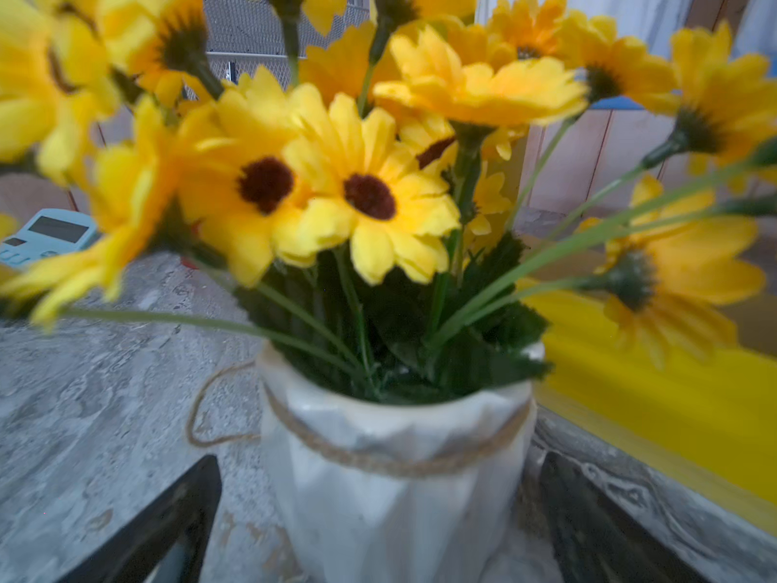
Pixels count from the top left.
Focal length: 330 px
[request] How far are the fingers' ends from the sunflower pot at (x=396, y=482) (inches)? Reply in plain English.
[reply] Distance from the fingertips to the sunflower pot at (x=396, y=482): 0.9 in.
